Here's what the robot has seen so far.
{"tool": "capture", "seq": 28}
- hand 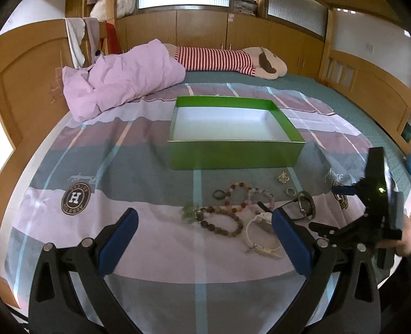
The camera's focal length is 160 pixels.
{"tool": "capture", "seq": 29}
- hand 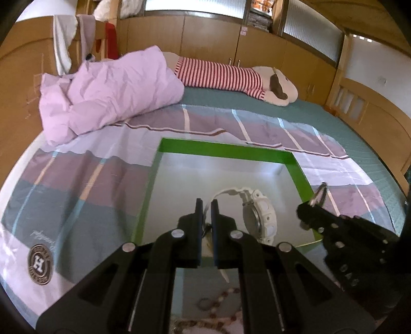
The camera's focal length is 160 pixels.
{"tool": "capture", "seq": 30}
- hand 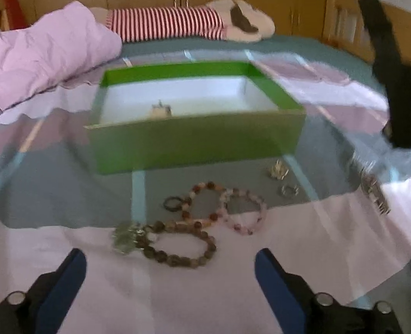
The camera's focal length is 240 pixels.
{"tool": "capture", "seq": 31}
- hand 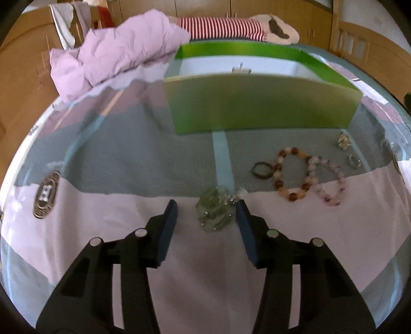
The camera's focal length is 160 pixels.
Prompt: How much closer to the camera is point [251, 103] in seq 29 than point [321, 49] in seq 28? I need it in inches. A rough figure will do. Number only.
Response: 10

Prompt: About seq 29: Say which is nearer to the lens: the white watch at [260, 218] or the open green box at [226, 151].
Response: white watch

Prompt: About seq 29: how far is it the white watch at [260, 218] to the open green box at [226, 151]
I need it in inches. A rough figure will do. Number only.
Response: 8

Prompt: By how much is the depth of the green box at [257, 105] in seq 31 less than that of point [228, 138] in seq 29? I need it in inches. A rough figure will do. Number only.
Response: 10

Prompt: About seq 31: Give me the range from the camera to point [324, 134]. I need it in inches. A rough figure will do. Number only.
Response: 7

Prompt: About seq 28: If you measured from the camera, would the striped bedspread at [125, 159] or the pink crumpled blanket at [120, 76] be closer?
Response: striped bedspread

